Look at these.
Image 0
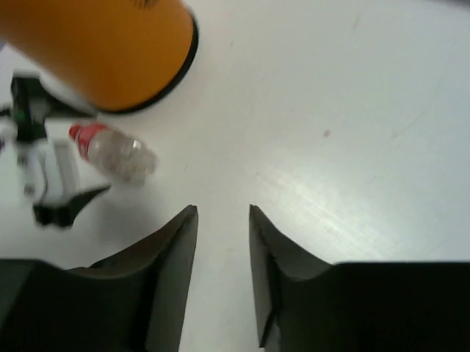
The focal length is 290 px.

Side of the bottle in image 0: left.
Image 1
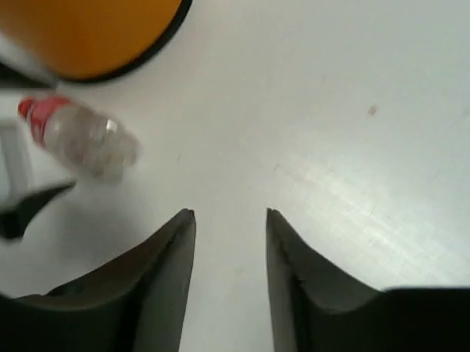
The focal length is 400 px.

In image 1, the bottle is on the left.
